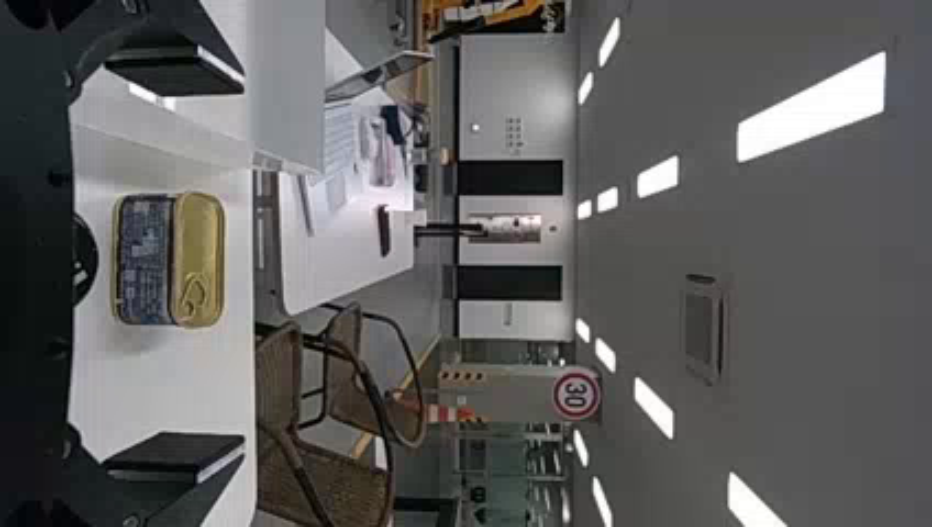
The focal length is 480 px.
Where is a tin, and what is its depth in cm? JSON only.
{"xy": [170, 227], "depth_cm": 35.5}
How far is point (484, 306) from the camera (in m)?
8.306
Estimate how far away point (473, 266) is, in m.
8.259
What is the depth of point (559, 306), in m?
8.348
